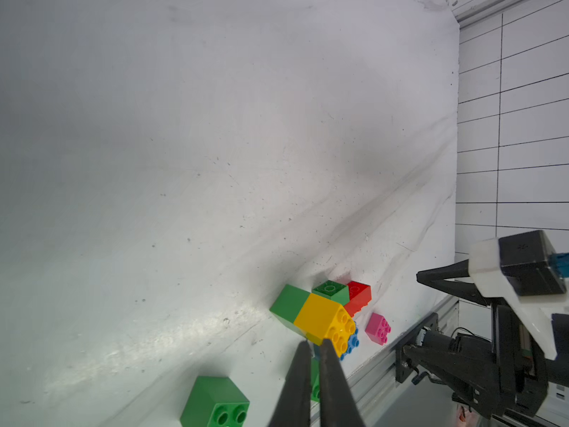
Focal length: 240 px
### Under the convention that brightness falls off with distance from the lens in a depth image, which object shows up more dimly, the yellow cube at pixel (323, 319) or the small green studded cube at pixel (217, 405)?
the yellow cube

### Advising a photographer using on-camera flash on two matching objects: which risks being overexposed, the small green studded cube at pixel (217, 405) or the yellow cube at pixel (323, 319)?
the small green studded cube

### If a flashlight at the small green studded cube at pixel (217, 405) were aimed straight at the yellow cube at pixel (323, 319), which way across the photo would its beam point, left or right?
right

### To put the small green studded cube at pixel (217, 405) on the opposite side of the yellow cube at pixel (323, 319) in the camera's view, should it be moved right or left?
right

